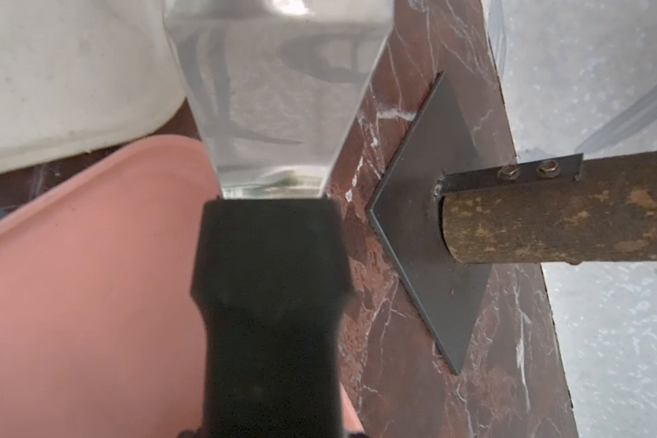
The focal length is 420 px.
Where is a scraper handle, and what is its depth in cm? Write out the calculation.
Location: (273, 271)
Opposite edges: (205, 390), (338, 388)
Span in pixels = sqrt((338 - 205)**2 + (390 - 388)**2) = 133 px
Actual span ~ 2.3 cm
Depth = focal length * actual span / span in pixels = 420 * 2.3 / 133 = 7.3 cm
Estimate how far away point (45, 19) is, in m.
0.122
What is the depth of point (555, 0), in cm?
36.8
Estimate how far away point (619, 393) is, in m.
0.487
